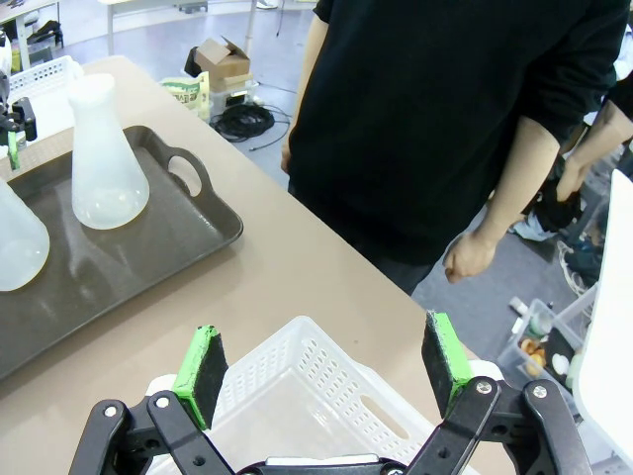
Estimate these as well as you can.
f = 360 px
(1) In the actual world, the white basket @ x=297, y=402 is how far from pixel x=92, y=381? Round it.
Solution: about 20 cm
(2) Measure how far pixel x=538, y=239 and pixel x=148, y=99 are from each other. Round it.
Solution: about 209 cm
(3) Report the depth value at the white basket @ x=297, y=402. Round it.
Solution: about 31 cm
